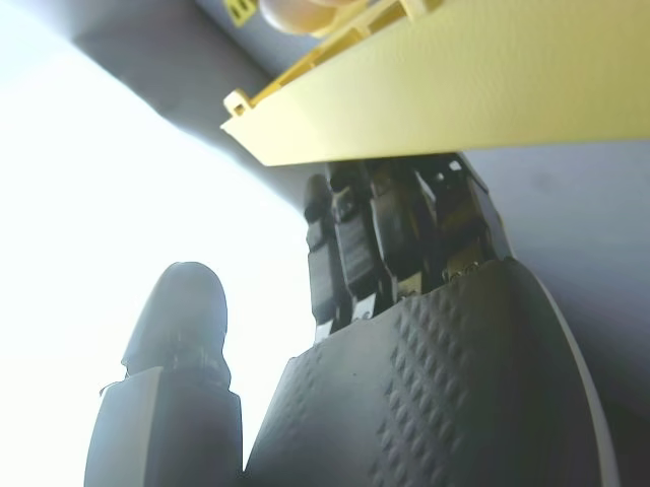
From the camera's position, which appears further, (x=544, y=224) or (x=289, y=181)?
(x=289, y=181)

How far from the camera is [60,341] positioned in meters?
0.343

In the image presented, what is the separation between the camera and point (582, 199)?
23.1cm

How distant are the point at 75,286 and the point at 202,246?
0.424 ft

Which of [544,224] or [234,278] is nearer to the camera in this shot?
[544,224]

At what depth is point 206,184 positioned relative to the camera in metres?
0.360

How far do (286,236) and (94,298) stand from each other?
209 millimetres

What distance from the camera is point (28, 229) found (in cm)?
31.8

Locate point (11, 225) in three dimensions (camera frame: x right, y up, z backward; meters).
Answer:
(-0.323, 0.032, -0.313)

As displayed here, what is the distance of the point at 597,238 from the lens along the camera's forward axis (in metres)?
0.252

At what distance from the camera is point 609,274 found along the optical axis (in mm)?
275

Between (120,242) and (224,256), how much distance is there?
104mm

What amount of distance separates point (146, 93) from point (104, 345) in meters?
0.268

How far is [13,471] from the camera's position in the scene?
32.8cm

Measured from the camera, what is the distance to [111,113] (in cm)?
33.2

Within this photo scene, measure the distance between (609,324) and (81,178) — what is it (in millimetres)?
548

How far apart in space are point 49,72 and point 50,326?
251mm

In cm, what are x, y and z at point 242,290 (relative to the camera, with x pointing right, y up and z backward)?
(-12.2, -3.7, -38.6)

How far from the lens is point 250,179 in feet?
1.201

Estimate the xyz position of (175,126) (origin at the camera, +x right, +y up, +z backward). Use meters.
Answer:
(-0.177, 0.136, -0.343)
